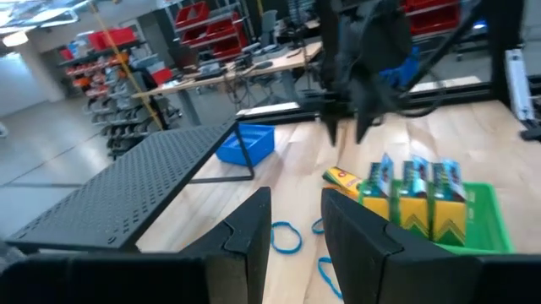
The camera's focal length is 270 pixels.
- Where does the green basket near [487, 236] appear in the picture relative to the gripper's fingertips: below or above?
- below
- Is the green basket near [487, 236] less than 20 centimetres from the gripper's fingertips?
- no
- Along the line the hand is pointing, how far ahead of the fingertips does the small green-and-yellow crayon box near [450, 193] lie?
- 14.8 centimetres
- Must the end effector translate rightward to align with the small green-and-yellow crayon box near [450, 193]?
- yes
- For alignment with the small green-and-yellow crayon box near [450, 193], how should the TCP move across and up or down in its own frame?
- 16.8 centimetres to the right, 7.6 centimetres down
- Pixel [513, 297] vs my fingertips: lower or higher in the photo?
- lower
